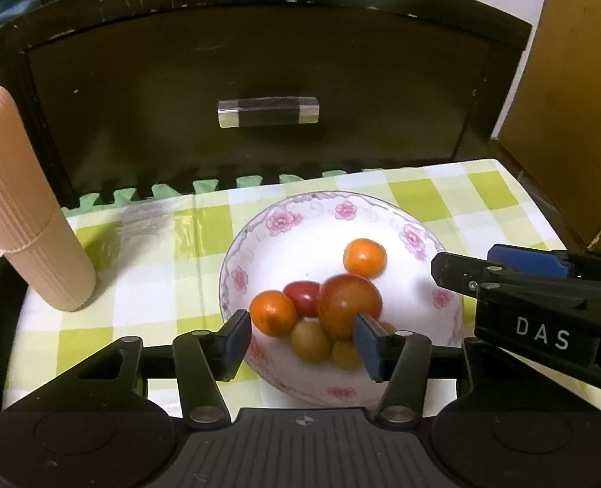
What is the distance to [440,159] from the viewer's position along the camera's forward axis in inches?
14.04

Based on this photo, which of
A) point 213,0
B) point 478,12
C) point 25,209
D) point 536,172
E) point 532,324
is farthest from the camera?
point 536,172

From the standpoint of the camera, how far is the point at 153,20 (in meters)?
0.192

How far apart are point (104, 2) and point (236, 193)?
22.3cm

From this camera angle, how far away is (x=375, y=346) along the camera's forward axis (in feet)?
0.359

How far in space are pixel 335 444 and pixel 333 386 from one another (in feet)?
0.515

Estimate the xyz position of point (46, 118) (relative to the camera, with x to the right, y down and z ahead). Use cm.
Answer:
(-24.6, -12.1, 22.5)

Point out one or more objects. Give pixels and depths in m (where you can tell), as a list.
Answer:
- dark wooden drawer cabinet (261,67): 0.246 m
- ribbed pink cylinder (18,206)
- green-and-white checked cloth (457,193): 0.332 m

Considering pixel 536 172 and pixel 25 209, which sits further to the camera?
pixel 536 172

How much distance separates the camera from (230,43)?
22.3 centimetres

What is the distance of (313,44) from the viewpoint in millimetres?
235

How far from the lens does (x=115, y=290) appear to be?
242 millimetres

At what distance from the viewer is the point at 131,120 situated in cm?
25.6

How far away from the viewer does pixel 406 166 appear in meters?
0.359

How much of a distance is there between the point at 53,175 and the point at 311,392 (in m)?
0.332

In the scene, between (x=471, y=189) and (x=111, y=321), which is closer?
(x=111, y=321)

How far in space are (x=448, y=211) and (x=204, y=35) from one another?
0.945ft

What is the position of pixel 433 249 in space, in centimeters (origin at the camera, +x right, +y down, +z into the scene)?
(11.0, 0.4, 25.4)
